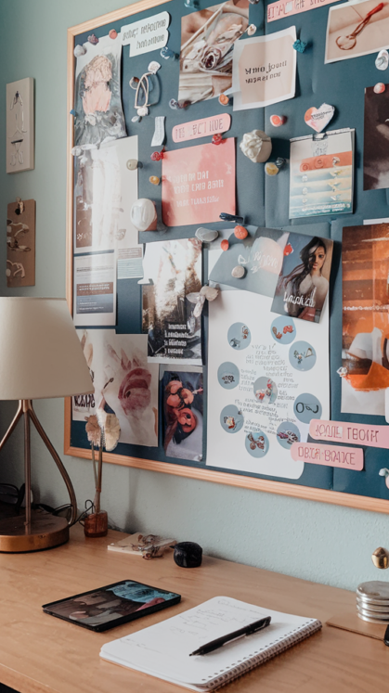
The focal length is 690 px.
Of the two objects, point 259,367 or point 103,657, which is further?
point 259,367

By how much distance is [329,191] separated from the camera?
4.32ft

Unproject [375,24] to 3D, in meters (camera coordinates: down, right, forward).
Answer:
(-0.59, 0.33, 1.25)

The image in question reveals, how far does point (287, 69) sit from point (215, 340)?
579 millimetres

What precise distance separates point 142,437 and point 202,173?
63 centimetres

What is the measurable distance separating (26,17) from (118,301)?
91 cm

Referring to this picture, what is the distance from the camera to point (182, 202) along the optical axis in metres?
1.56

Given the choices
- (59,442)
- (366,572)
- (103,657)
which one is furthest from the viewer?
(59,442)

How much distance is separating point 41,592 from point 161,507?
403 millimetres

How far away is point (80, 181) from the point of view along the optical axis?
179cm

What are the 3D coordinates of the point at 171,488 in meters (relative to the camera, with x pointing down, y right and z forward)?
(0.33, -0.05, 1.61)

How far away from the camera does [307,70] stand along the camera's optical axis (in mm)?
1343

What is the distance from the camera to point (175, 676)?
952 mm

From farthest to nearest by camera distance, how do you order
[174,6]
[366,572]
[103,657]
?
[174,6]
[366,572]
[103,657]

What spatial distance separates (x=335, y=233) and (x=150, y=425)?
64 cm

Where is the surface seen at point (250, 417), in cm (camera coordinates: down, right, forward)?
(15, 12, 145)

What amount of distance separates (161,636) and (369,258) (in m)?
0.74

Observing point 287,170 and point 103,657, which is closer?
point 103,657

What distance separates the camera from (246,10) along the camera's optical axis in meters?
1.43

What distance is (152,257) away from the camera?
1626 millimetres

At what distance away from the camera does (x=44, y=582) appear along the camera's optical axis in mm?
1352

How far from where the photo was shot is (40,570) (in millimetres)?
1424

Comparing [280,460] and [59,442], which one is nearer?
[280,460]
